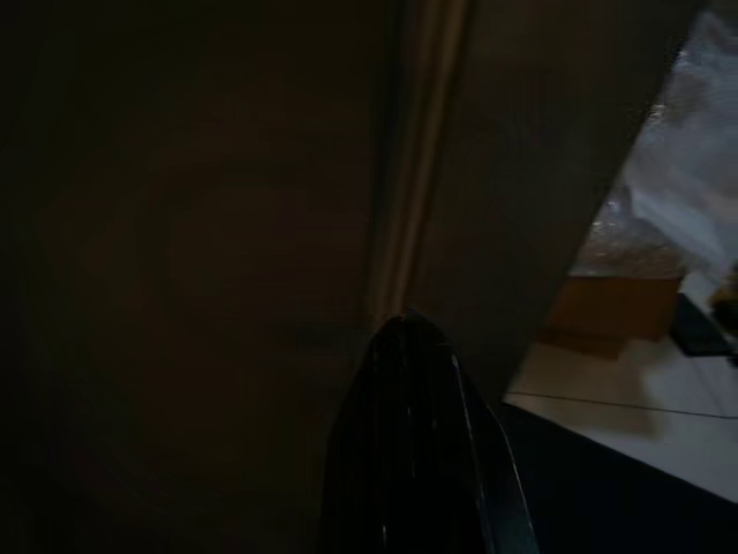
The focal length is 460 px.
From the lens, the spot at (491, 102) is about 3.3 inches away.
Measured from the camera, the spot at (371, 284) is 4.4 inches away.
Comparing how far the spot at (435, 246) and the spot at (415, 40) are from the camera, the nearer is the spot at (415, 40).
